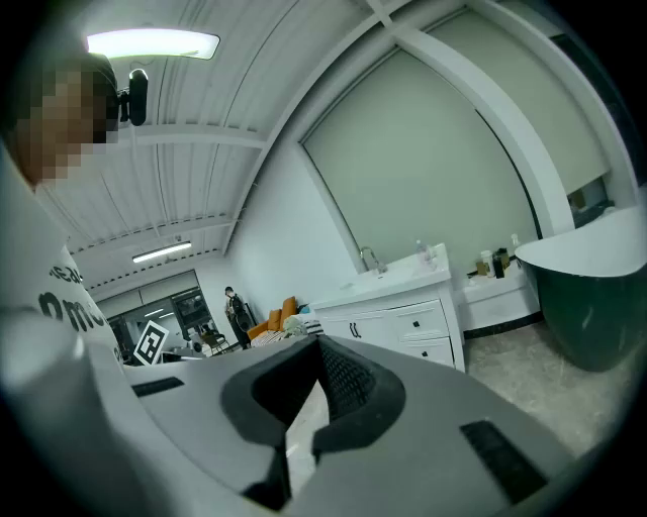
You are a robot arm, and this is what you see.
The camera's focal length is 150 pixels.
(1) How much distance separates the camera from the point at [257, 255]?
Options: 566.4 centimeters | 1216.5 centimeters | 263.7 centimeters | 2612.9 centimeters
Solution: 263.7 centimeters
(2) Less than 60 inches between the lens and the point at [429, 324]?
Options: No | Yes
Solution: Yes
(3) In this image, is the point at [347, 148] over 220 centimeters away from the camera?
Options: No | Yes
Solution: No
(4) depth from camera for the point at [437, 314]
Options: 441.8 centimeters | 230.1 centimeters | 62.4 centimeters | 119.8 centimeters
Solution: 62.4 centimeters
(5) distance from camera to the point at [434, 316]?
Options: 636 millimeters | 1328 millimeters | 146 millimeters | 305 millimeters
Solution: 636 millimeters
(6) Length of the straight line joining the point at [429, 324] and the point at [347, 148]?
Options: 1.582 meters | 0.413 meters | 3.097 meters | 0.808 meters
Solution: 1.582 meters
